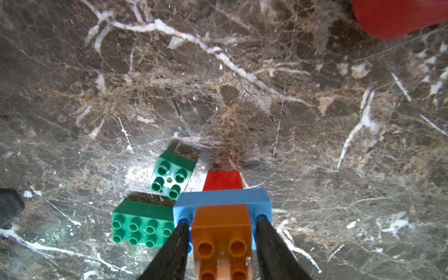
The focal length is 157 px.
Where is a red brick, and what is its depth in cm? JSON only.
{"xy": [223, 180], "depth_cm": 14.3}
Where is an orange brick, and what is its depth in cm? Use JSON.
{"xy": [222, 225], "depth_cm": 8.5}
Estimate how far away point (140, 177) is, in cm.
16.3
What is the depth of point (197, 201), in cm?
10.3
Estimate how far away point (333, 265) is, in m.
0.186
